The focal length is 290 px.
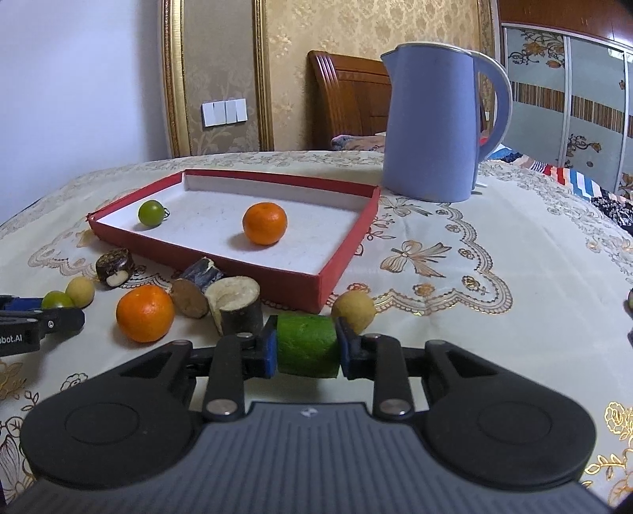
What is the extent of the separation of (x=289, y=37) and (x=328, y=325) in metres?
1.311

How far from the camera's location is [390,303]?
0.212 m

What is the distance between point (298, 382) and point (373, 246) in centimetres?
16.7

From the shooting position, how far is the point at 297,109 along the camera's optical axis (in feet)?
3.930

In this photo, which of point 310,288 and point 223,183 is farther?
point 223,183

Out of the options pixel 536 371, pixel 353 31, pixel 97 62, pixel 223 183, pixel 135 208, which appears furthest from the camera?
pixel 353 31

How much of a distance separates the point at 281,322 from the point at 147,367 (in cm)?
6.4

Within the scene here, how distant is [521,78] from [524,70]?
11.0 centimetres

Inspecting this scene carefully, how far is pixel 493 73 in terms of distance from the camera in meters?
0.314

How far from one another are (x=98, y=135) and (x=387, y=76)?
138.5 cm

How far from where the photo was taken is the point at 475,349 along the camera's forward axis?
0.163 metres

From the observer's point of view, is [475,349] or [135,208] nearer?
[475,349]

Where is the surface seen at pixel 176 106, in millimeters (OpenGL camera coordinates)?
(-452, 495, -853)

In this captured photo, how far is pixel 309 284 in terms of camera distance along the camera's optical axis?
192 mm

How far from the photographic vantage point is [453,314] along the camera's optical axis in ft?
0.635

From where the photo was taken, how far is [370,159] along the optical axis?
0.599 m

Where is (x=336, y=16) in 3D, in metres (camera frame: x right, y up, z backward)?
(0.140, 1.135, -1.095)

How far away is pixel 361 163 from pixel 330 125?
70.8 cm

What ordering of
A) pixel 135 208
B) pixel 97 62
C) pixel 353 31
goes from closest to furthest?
pixel 135 208
pixel 97 62
pixel 353 31

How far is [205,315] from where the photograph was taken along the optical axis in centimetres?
20.6

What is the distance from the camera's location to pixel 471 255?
0.261m

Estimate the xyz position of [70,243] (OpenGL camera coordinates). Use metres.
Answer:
(-0.333, 0.009, -0.314)

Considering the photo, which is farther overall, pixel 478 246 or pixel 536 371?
pixel 478 246
